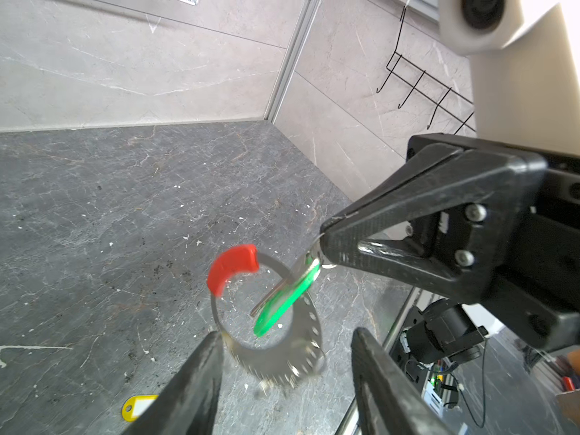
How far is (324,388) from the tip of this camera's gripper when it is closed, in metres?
0.360

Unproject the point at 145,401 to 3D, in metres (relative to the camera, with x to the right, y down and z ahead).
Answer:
(-0.170, 0.201, 0.294)

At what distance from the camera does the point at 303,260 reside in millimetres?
125

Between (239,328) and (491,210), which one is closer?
(491,210)

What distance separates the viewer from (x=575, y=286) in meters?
0.095

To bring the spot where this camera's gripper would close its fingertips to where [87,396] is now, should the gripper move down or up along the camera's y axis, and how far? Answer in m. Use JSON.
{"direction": "down", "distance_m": 0.139}

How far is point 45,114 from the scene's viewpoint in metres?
0.476

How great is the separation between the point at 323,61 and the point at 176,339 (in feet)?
2.645

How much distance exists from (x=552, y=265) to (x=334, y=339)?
0.398m

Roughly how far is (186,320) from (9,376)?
176 mm

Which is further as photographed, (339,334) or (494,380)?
(494,380)

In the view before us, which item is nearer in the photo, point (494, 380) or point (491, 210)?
point (491, 210)

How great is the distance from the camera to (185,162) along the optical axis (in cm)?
57.7

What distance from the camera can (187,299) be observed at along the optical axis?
0.385 m

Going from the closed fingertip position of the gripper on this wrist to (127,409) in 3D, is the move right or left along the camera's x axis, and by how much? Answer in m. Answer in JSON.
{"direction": "left", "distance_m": 0.184}

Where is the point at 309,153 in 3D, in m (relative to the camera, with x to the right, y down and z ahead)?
(0.070, -0.227, 0.912)

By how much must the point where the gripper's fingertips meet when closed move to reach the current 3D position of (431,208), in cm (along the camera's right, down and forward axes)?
(6.1, -5.0, 0.6)

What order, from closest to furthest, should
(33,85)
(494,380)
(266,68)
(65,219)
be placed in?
(65,219) < (33,85) < (494,380) < (266,68)

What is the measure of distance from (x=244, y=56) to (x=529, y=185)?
77.8 centimetres

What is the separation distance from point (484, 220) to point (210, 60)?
0.726 m

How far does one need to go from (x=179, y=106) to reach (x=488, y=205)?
740mm

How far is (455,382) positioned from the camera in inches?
19.48

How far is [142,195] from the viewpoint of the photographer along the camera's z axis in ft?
1.541

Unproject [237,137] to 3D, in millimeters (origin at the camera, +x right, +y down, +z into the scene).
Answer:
(-165, -235, 745)

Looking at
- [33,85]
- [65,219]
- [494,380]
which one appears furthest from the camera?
[494,380]

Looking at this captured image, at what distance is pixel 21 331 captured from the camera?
28.6 centimetres

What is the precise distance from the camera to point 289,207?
632 mm
